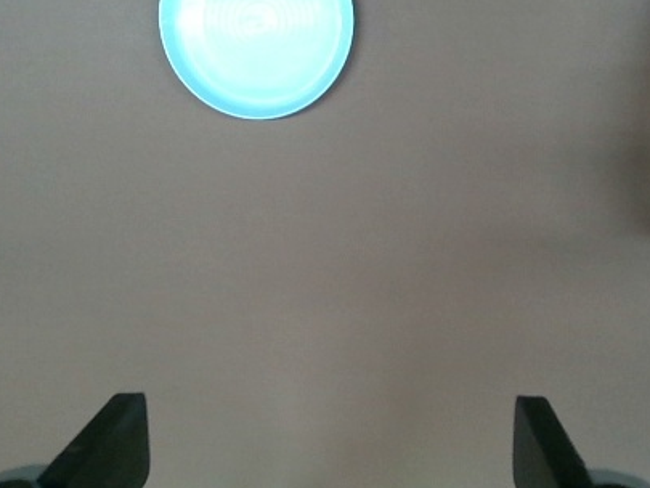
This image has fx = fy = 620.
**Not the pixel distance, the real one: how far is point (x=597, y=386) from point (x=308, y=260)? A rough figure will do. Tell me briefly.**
Approximately 338 mm.

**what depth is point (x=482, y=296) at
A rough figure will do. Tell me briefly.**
Point (x=482, y=296) sits about 645 mm away.

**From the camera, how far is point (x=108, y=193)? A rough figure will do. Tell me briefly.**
Somewhere near 658 mm.

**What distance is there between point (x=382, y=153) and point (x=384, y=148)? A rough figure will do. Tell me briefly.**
~5 mm

